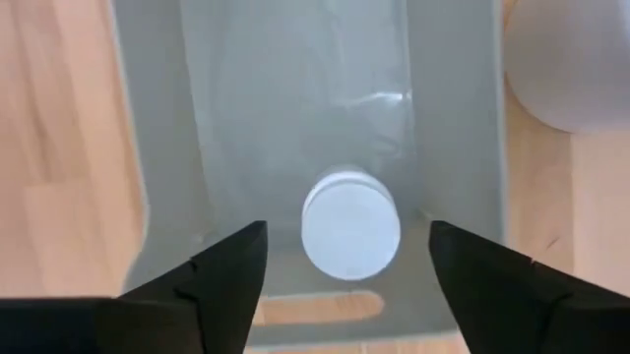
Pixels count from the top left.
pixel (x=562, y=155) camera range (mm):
177
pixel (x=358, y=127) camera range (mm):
180
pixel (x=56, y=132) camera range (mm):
190
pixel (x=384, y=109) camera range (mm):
178
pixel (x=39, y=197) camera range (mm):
197
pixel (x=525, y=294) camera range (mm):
63
